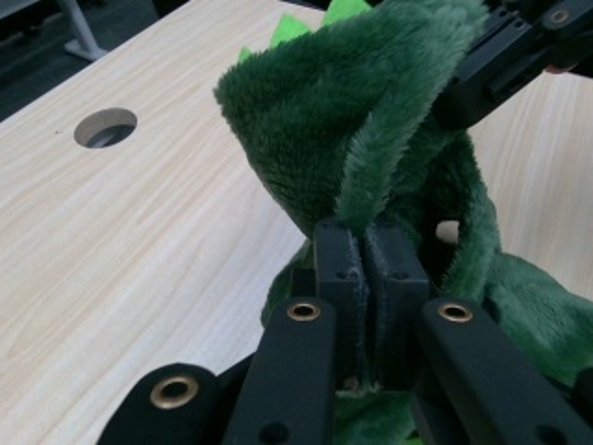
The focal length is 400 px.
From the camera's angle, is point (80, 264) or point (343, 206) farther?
point (80, 264)

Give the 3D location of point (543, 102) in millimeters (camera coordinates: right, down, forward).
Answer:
(206, -100, 322)

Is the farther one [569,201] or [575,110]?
[575,110]

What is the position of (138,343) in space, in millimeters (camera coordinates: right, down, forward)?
(-86, 66, 223)

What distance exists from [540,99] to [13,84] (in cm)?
181.4

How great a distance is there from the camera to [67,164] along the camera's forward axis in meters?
0.313

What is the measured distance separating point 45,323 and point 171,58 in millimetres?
268

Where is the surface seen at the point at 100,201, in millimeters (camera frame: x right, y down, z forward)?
(-136, -15, 288)

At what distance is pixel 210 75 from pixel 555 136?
0.970 feet

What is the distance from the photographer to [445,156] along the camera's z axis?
0.475 feet

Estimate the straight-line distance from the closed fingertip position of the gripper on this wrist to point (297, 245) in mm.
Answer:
142

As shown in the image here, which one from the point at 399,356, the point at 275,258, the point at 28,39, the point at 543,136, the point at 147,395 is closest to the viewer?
the point at 147,395

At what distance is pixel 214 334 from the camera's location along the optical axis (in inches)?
8.78

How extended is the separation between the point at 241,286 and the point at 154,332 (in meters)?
0.053

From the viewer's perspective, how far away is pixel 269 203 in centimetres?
27.7

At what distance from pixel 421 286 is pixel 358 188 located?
29mm

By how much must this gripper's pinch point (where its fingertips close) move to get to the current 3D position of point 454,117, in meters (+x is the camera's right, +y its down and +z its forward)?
(0.040, -0.044, 0.026)

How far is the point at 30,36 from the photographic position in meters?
1.755

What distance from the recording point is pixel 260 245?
25.6 cm

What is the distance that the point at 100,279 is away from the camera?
250 mm

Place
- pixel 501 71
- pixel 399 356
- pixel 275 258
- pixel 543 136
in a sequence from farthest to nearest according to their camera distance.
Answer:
pixel 543 136
pixel 275 258
pixel 501 71
pixel 399 356

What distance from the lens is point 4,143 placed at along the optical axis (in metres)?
0.332

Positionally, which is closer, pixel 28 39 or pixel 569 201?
pixel 569 201

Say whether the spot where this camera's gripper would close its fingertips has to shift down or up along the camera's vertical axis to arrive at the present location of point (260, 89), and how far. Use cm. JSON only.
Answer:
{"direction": "up", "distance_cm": 4.1}

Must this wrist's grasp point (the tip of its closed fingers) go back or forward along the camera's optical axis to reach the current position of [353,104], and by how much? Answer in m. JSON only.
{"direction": "back", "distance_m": 0.018}

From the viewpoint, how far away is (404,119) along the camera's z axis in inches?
3.52

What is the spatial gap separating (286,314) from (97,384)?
186 mm
